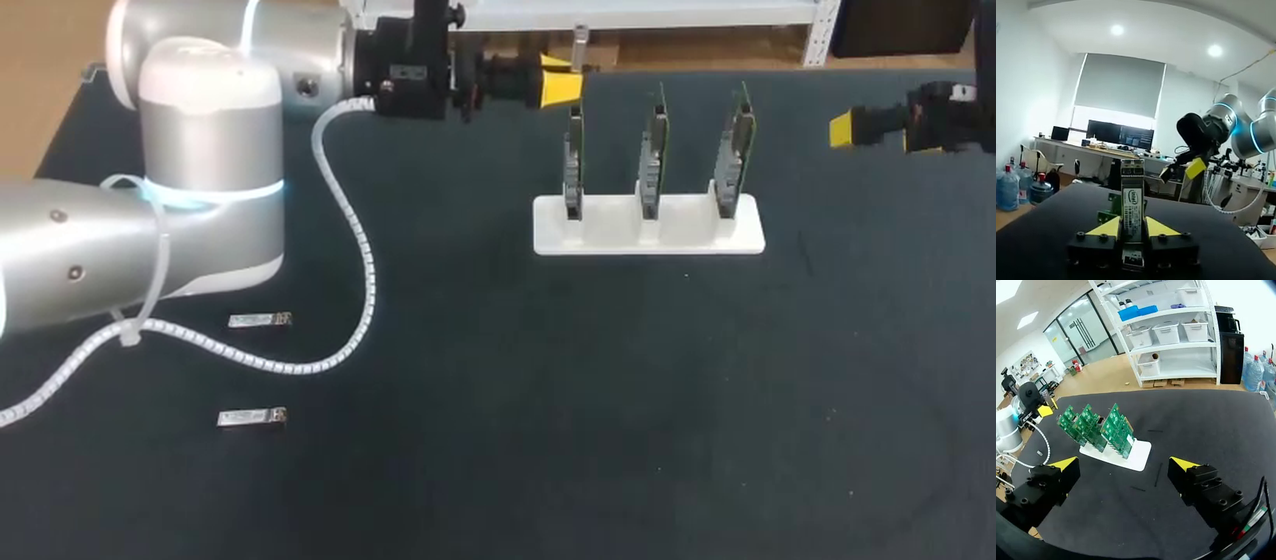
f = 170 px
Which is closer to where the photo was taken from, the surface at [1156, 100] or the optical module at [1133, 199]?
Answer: the optical module at [1133, 199]
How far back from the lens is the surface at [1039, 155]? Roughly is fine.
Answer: 6 ft
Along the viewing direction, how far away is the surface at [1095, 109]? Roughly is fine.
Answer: 10 ft
